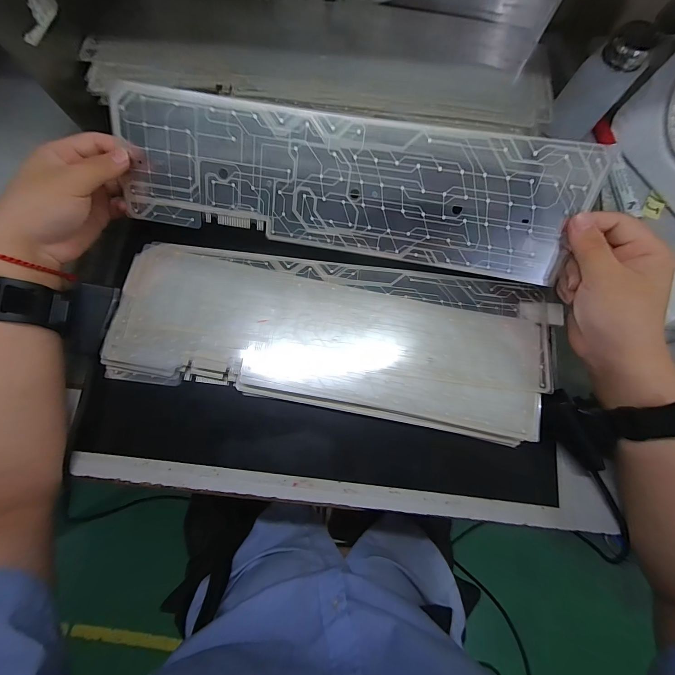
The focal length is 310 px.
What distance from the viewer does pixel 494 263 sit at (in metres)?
0.289

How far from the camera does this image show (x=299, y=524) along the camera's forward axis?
1.447 ft

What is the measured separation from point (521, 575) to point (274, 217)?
134.7 cm

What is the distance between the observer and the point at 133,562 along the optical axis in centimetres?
69.4

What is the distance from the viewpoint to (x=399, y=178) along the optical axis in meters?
0.275

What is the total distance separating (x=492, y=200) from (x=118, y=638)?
783 mm

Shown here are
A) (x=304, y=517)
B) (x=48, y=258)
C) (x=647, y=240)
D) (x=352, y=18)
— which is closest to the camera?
(x=647, y=240)

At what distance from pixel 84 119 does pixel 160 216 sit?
14.2 centimetres

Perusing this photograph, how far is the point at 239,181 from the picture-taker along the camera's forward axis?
288 mm

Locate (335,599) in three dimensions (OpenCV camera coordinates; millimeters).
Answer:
(-3, 256, 300)

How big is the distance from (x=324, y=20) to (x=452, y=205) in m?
0.263

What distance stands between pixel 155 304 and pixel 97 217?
11.3 cm

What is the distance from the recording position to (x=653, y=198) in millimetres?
374

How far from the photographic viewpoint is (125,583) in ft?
2.214

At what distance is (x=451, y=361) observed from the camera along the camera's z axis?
0.983ft

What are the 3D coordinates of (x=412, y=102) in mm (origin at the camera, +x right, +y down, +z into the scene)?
(72, -227, 295)

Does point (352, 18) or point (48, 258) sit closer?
point (48, 258)

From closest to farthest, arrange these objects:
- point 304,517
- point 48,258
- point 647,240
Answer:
point 647,240 < point 48,258 < point 304,517

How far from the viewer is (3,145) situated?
0.399m

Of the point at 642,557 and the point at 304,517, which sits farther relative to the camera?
the point at 304,517

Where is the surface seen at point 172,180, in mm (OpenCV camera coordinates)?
(-157, -148, 287)

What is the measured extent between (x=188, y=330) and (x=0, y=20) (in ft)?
0.925

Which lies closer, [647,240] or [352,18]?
[647,240]
